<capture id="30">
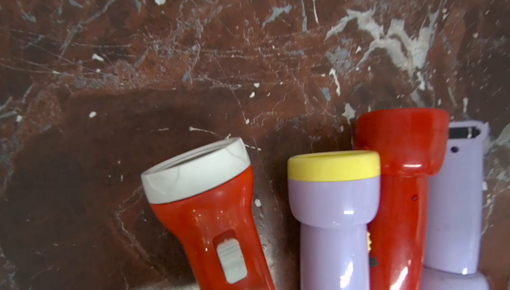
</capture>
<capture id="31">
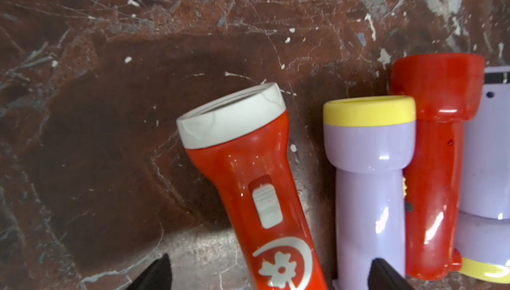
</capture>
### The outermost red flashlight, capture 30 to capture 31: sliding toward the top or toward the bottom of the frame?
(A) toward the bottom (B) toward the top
B

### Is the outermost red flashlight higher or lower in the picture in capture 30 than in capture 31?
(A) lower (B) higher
A

